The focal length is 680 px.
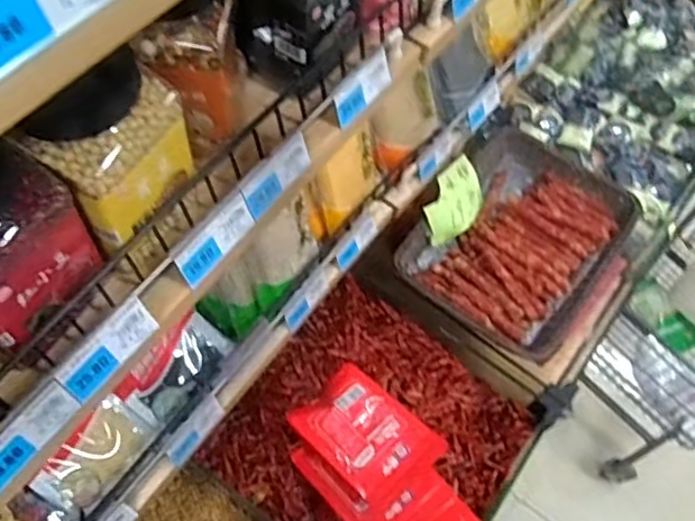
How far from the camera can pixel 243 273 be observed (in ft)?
2.591

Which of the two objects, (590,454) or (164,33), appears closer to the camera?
(164,33)

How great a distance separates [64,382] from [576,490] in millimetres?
1625

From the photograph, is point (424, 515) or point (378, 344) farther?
point (378, 344)

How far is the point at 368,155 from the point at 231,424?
1.586 ft

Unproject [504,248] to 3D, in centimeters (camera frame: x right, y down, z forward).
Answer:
(27.0, -2.0, 117.3)

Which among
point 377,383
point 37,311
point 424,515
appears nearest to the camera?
point 37,311

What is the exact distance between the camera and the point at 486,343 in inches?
44.03

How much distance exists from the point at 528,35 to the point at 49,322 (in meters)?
0.892

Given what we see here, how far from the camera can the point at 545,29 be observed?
44.35 inches

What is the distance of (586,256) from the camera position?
1191 mm

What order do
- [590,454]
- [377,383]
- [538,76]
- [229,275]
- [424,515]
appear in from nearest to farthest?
[229,275] → [424,515] → [377,383] → [538,76] → [590,454]

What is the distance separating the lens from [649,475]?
183.1 centimetres

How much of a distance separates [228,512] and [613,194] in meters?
0.859

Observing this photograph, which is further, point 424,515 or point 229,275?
point 424,515

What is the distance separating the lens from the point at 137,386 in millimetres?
788

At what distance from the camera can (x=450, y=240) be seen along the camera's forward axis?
1.209 m

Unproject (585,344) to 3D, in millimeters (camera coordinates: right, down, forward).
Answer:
(452, 159, 1297)

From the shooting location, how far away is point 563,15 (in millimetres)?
1130

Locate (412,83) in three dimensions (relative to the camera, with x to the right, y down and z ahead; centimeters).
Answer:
(8.9, -24.1, 92.9)

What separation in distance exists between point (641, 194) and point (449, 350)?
59.2cm

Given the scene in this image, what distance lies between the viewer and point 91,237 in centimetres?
51.4

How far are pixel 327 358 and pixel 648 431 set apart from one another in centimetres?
95.3
